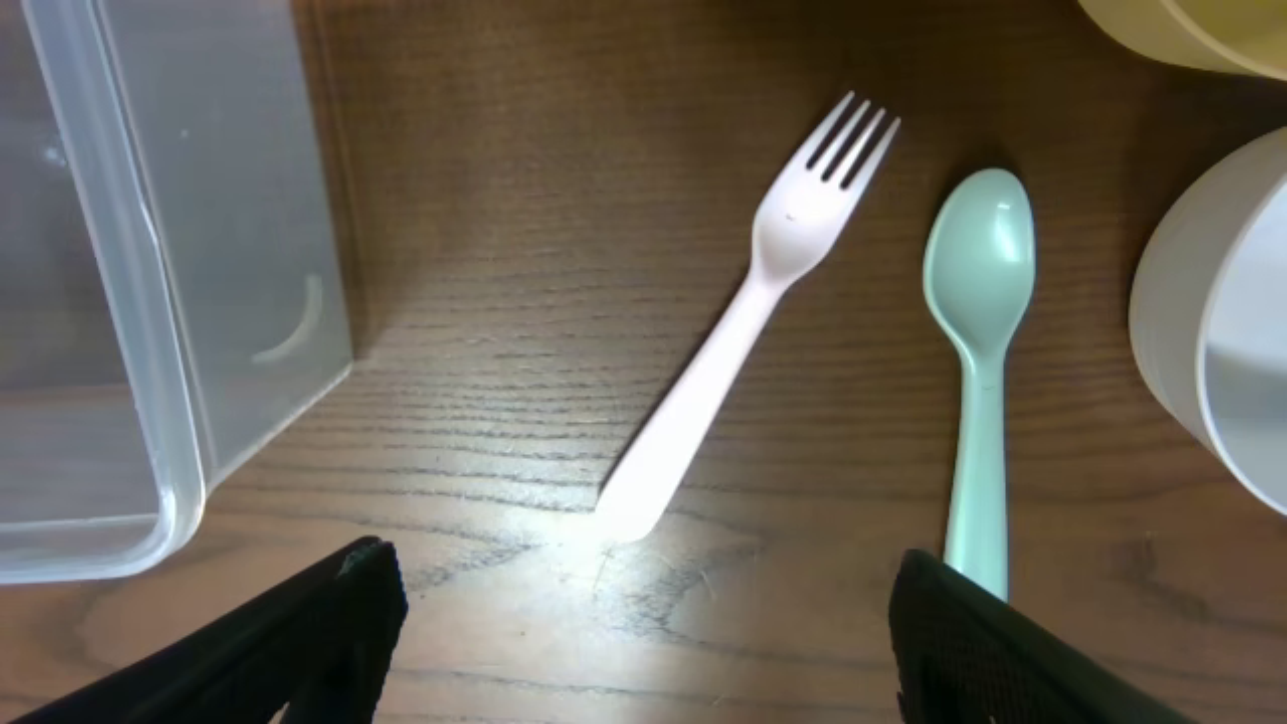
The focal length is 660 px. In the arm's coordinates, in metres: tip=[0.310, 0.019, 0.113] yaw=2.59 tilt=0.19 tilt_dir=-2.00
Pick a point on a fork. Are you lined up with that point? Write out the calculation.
Fork: at (815, 192)
Going straight down, the gripper lands at: (648, 374)
Gap right in the image ≈ 0.050 m
Gap up in the image ≈ 0.059 m
Image right, in the arm's axes = (cos(yaw), sin(yaw)) = (cos(2.59), sin(2.59)) = (-0.852, 0.524)
Image up, in the arm's axes = (-sin(yaw), cos(yaw)) = (-0.524, -0.852)
Move = gap right × image right + gap up × image up = 0.050 × (-0.852, 0.524) + 0.059 × (-0.524, -0.852) = (-0.074, -0.024) m
Target = tip + move = (0.310, 0.019) + (-0.074, -0.024) = (0.236, -0.005) m
Length of the move = √((-0.074)² + (-0.024)²) = 0.078 m
Lined up (within 0.02 m)? 0.078 ≥ 0.02, so no
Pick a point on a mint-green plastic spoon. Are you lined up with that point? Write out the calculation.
Mint-green plastic spoon: at (980, 252)
Going straight down, the gripper lands at: (648, 374)
Gap right in the image ≈ 0.099 m
Gap up in the image ≈ 0.042 m
Image right, in the arm's axes = (cos(yaw), sin(yaw)) = (cos(2.59), sin(2.59)) = (-0.852, 0.524)
Image up, in the arm's axes = (-sin(yaw), cos(yaw)) = (-0.524, -0.852)
Move = gap right × image right + gap up × image up = 0.099 × (-0.852, 0.524) + 0.042 × (-0.524, -0.852) = (-0.106, 0.016) m
Target = tip + move = (0.310, 0.019) + (-0.106, 0.016) = (0.204, 0.035) m
Length of the move = √((-0.106)² + 0.016²) = 0.107 m
Lined up (within 0.02 m)? 0.107 ≥ 0.02, so no
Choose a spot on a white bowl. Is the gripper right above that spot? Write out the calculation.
White bowl: at (1209, 294)
Going straight down, the gripper lands at: (648, 374)
Gap right in the image ≈ 0.140 m
Gap up in the image ≈ 0.034 m
Image right, in the arm's axes = (cos(yaw), sin(yaw)) = (cos(2.59), sin(2.59)) = (-0.852, 0.524)
Image up, in the arm's axes = (-sin(yaw), cos(yaw)) = (-0.524, -0.852)
Move = gap right × image right + gap up × image up = 0.140 × (-0.852, 0.524) + 0.034 × (-0.524, -0.852) = (-0.137, 0.044) m
Target = tip + move = (0.310, 0.019) + (-0.137, 0.044) = (0.173, 0.063) m
Length of the move = √((-0.137)² + 0.044²) = 0.144 m
Lined up (within 0.02 m)? 0.144 ≥ 0.02, so no
